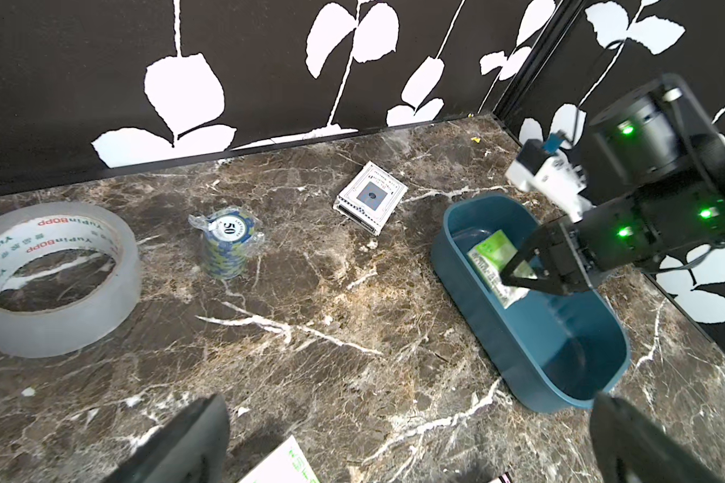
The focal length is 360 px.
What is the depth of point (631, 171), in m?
0.29
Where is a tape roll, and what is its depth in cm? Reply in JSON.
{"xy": [41, 230], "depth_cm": 28.1}
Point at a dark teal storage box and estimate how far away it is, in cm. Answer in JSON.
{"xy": [556, 345], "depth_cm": 46.7}
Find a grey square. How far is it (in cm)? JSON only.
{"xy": [372, 194], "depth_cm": 47.2}
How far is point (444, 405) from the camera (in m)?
0.36
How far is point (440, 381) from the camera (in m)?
0.37
